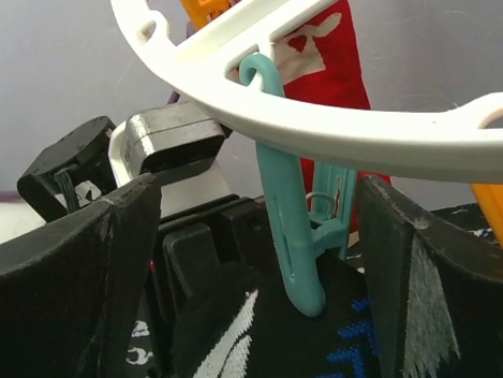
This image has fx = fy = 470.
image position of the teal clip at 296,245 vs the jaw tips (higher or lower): lower
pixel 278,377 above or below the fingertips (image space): below
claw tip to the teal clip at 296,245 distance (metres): 0.024
